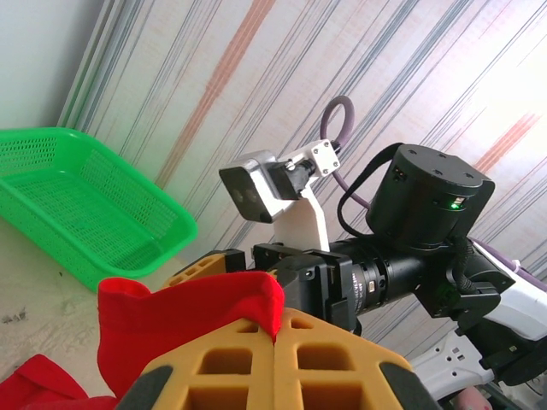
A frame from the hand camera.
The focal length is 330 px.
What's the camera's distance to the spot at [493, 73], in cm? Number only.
59.1

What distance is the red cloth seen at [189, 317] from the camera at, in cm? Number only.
10.4

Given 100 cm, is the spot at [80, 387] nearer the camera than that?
yes

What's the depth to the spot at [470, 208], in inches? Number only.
9.0

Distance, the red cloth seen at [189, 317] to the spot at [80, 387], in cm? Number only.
42.7

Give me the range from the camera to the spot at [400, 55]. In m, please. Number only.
0.611

